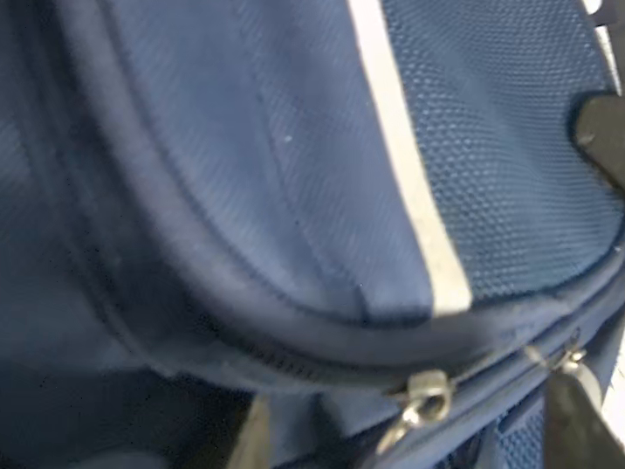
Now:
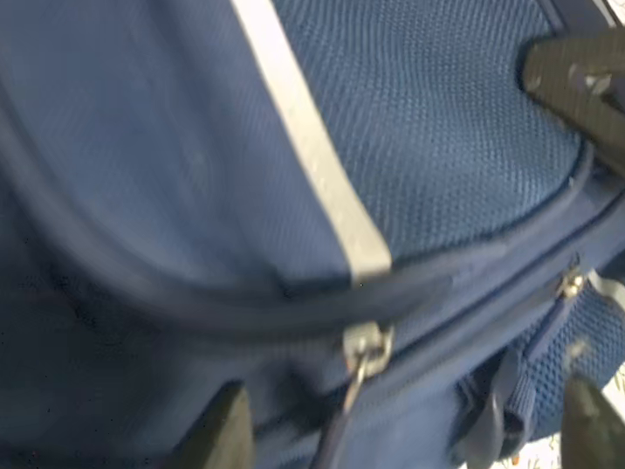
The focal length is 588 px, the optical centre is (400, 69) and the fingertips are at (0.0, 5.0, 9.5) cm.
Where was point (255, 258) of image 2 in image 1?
[339, 268]
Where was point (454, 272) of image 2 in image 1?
[519, 327]
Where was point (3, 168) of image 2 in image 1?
[90, 95]
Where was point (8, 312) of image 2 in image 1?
[18, 276]
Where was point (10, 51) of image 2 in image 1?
out of view
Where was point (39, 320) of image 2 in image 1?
[54, 293]
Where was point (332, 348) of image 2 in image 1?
[390, 391]
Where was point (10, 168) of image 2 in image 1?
[100, 96]
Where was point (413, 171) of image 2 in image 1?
[485, 205]
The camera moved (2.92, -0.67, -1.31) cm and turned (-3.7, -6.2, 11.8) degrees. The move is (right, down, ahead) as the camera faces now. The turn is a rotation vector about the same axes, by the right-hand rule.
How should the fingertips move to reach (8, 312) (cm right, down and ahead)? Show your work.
Same point in image 1: (18, 276)
Lens distortion: small
Without the rotation = (18, 276) rotated by (3.7, 6.2, -11.8) degrees = (151, 285)
Shift in x = 151 - 8 = 143 px
Pixels from centre = 151 - 400 = -249 px
Depth = (focal length * move right - pixels from centre * move ahead) / shift = (588 * 2.92 - (-249) * (-1.31)) / 143 = (1716.96 - 326.19) / 143 = 1390.77 / 143 = 9.7 cm
Right of the camera ~ -6.5 cm
Down from the camera ~ 3.8 cm
From the fingertips = (right, down, depth) - fingertips = (-6.5, 3.8, 9.7) - (0.0, 5.0, 9.5) = (-6.5, -1.2, 0.2) cm
Between the fingers? no
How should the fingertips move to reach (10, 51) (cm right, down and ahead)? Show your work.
Same point in image 1: out of view, so can't triangulate
Estimated depth ~ 10.2 cm
Right of the camera = (x - centre x) * depth / focal length = (10 - 400) * 10.2 / 588 = -6.8 cm
Down from the camera = (y - centre y) * depth / focal length = (51 - 69) * 10.2 / 588 = -0.3 cm
From the fingertips = (right, down, depth) - fingertips = (-6.8, -0.3, 10.2) - (0.0, 5.0, 9.5) = (-6.8, -5.3, 0.7) cm
Between the fingers? no
